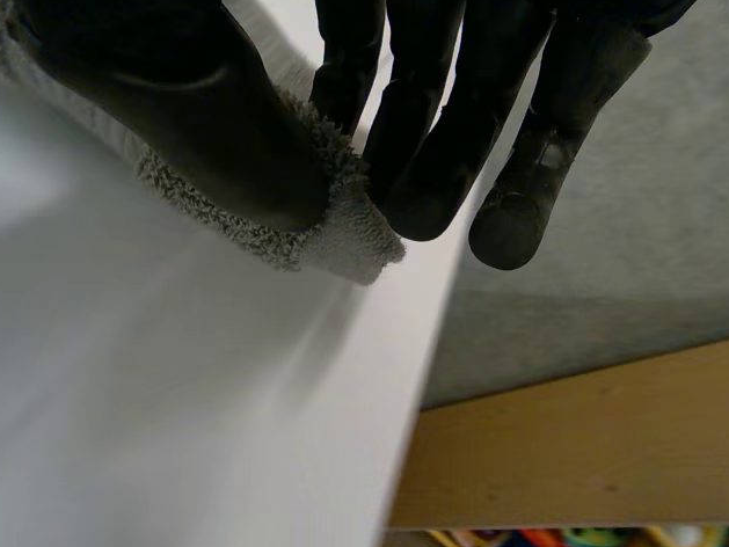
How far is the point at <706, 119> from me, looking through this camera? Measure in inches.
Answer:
~24.6 in
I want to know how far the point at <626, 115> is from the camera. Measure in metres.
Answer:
~0.657 m
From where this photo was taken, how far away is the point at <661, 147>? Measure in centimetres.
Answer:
~66.8 cm
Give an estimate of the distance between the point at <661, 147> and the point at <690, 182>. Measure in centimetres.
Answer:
~7.4 cm
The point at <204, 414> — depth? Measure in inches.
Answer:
~7.9 in
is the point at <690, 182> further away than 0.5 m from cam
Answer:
Yep
